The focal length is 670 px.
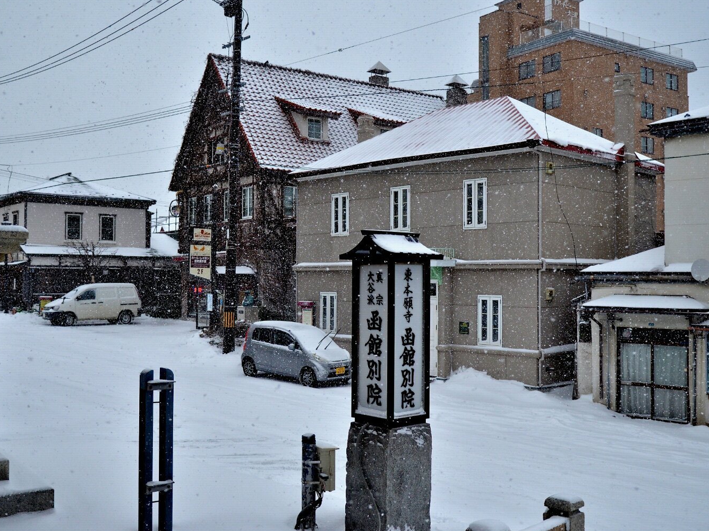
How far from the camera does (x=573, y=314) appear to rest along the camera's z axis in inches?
791

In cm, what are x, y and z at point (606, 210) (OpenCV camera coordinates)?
(792, -174, 2113)

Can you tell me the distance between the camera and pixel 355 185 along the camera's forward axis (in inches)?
924

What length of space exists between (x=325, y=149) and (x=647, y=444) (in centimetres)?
2221

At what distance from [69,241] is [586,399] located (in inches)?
1248

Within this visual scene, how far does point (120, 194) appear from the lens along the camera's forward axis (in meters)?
40.9

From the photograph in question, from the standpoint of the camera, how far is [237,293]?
102 feet

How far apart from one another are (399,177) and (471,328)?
5577mm

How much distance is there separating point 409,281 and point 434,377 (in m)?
13.3

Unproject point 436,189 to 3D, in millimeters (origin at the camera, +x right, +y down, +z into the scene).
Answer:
(2575, -2394, 21069)

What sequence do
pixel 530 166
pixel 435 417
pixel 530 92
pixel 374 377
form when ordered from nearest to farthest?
1. pixel 374 377
2. pixel 435 417
3. pixel 530 166
4. pixel 530 92

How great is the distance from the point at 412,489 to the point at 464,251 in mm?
13785

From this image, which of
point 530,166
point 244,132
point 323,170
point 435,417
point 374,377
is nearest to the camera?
point 374,377

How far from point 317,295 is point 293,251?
634cm

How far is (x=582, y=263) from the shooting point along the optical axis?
20080mm

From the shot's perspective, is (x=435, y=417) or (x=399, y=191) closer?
(x=435, y=417)

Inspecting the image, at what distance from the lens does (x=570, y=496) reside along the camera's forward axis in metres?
7.58

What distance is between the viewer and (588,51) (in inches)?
2017

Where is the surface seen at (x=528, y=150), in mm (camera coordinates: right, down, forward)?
(4868, -3222, 18737)

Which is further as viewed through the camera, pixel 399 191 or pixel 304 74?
pixel 304 74

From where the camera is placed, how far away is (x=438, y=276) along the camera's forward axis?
67.0 feet

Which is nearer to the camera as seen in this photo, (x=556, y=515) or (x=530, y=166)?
(x=556, y=515)

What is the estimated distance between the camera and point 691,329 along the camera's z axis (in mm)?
15523
